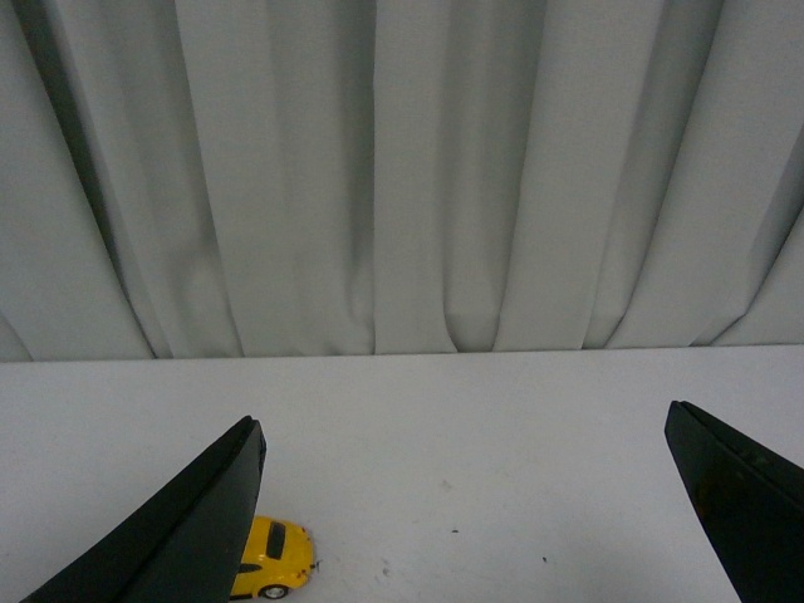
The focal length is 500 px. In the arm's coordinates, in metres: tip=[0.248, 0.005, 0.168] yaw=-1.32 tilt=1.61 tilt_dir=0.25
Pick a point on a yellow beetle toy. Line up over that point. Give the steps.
Yellow beetle toy: pixel (271, 558)
Where the gripper would land: below the picture
Error right in the picture ≈ -0.095 m
Error up in the picture ≈ 0.128 m
Picture right, in the arm's axes = (cos(yaw), sin(yaw)) = (cos(-1.32), sin(-1.32)) = (0.248, -0.969)
Picture up, in the arm's axes = (-sin(yaw), cos(yaw)) = (0.969, 0.248)
Move = error right × picture right + error up × picture up = -0.095 × (0.248, -0.969) + 0.128 × (0.969, 0.248) = (0.100, 0.124) m
New position = tip + move = (0.248, 0.005) + (0.100, 0.124) = (0.348, 0.129) m
Distance to move = √(0.100² + 0.124²) = 0.159 m
Lined up to begin with (within 0.02 m)? 0.159 ≥ 0.02, so no
